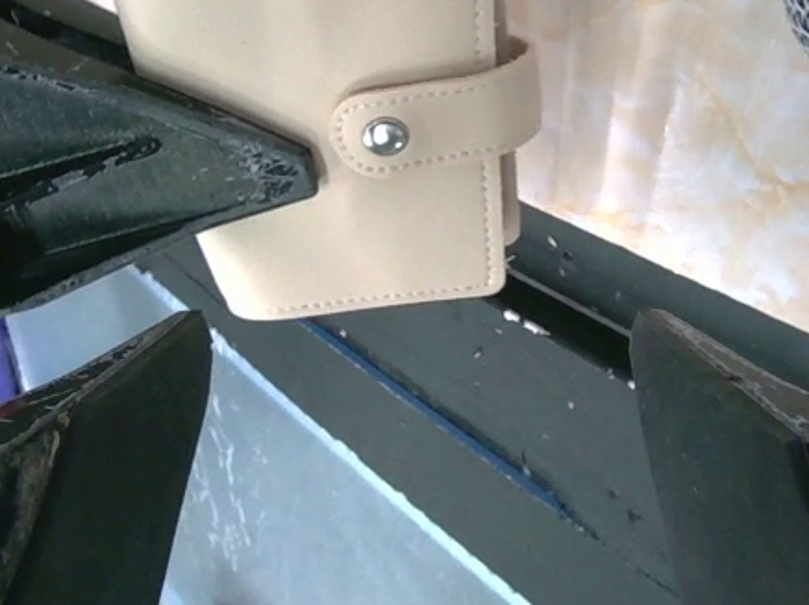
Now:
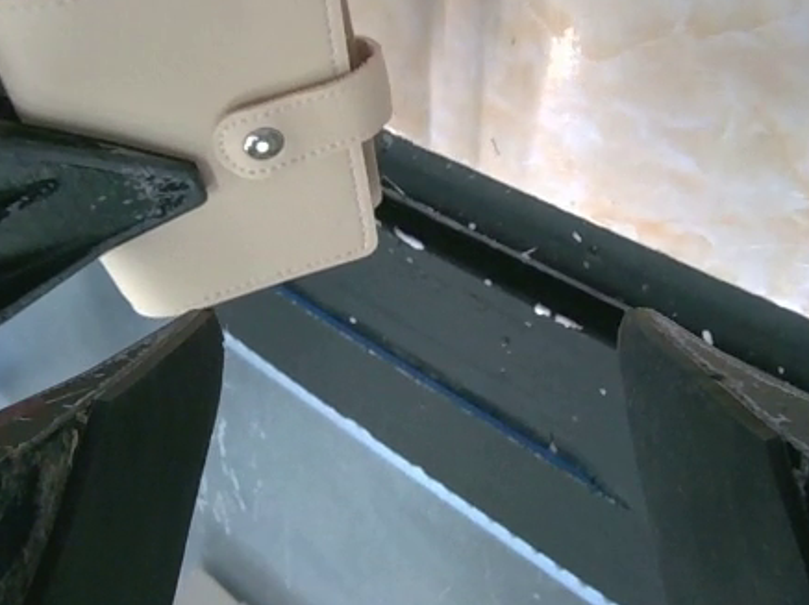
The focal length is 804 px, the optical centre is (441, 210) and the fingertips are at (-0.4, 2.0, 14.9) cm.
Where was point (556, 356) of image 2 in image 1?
[527, 366]
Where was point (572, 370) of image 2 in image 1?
[543, 383]
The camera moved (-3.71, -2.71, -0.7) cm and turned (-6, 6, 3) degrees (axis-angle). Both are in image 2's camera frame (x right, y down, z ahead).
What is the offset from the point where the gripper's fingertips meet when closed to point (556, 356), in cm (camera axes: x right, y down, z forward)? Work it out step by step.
Match in image 1: (527, 366)
Lens distortion: small
With the camera's turn undone = (527, 366) rotated by (6, -6, -3) degrees = (448, 277)
Shift in x = 448 - 556 = -108 px
Pixels from centre = 448 - 441 = 7 px
Depth = (focal length * move right - pixels from centre * move ahead) / shift = (804 * (-3.71) - 7 * (-0.7)) / (-108) = (-2982.84 - (-4.9)) / (-108) = -2977.94 / (-108) = 27.6 cm
Right of the camera = (x - centre x) * depth / focal length = (556 - 441) * 27.6 / 804 = 3.9 cm
Down from the camera = (y - centre y) * depth / focal length = (356 - 210) * 27.6 / 804 = 5.0 cm
From the fingertips = (right, down, depth) - fingertips = (3.9, 5.0, 27.6) - (-0.4, 2.0, 14.9) = (4.3, 3.0, 12.7) cm
Would closing now pinch that exact spot? no
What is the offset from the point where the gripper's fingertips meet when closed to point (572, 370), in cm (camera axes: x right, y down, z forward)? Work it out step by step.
Match in image 1: (543, 383)
Lens distortion: small
With the camera's turn undone = (543, 383) rotated by (6, -6, -3) degrees = (464, 292)
Shift in x = 464 - 572 = -108 px
Pixels from centre = 464 - 441 = 23 px
Depth = (focal length * move right - pixels from centre * move ahead) / shift = (804 * (-3.71) - 23 * (-0.7)) / (-108) = (-2982.84 - (-16.1)) / (-108) = -2966.74 / (-108) = 27.5 cm
Right of the camera = (x - centre x) * depth / focal length = (572 - 441) * 27.5 / 804 = 4.5 cm
Down from the camera = (y - centre y) * depth / focal length = (370 - 210) * 27.5 / 804 = 5.5 cm
From the fingertips = (right, down, depth) - fingertips = (4.5, 5.5, 27.5) - (-0.4, 2.0, 14.9) = (4.9, 3.5, 12.6) cm
Would closing now pinch that exact spot? no
